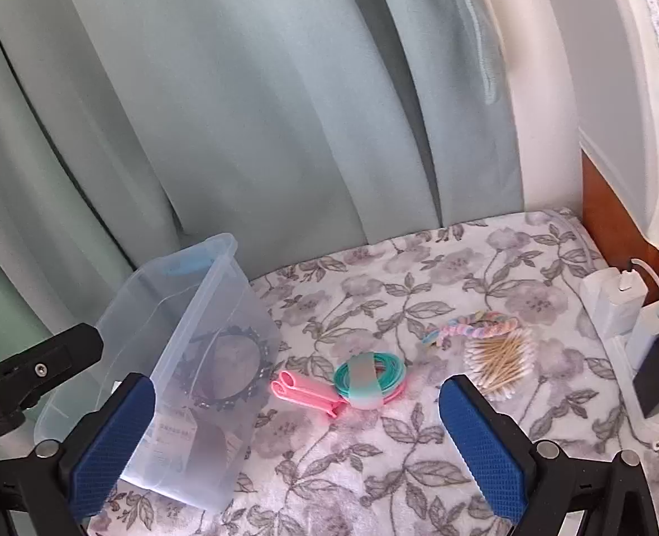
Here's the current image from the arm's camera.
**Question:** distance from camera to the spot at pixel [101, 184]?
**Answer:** 42.8 cm

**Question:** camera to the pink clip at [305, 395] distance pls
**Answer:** 29.1 cm

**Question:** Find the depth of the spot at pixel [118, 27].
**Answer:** 27.8 cm

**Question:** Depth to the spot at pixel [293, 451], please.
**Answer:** 32.4 cm

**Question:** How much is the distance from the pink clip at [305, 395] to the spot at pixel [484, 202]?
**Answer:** 35.4 cm

